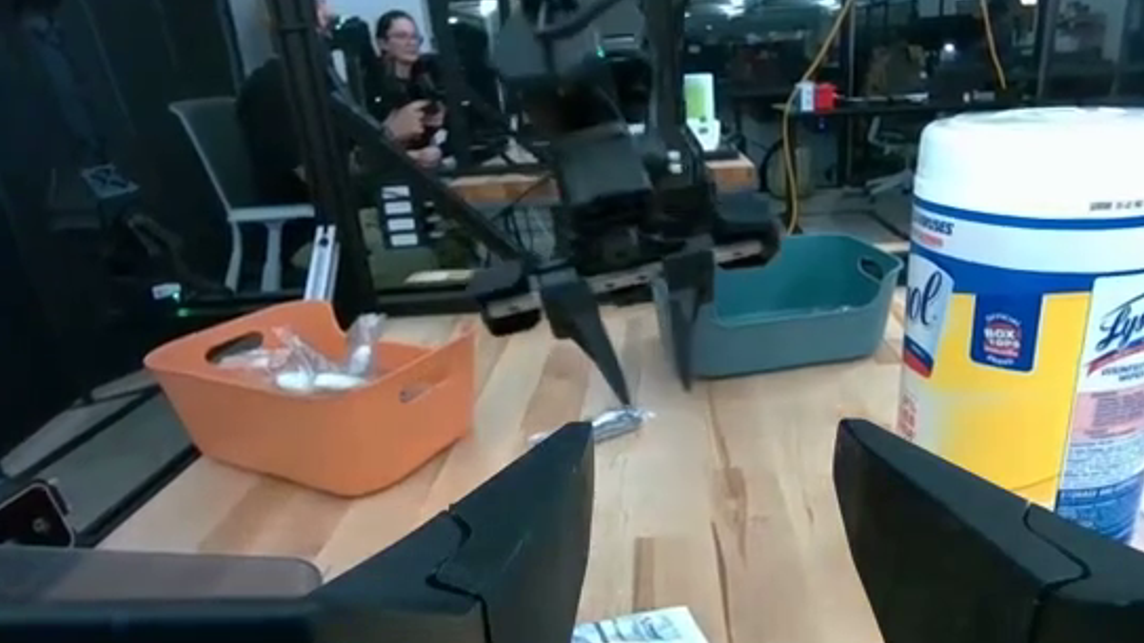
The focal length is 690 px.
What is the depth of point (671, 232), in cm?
40.7
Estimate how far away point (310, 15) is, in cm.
66.2
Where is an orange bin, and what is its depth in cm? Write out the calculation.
Position in the image: (338, 441)
Endpoints: (145, 363), (468, 424)
Apparent size = sqrt((468 - 145)**2 + (424 - 363)**2) = 329 px
True size ~ 21.3 cm
Distance from the camera = focal length * true size / apparent size = 690 * 21.3 / 329 = 44.7 cm
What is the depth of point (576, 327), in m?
0.39
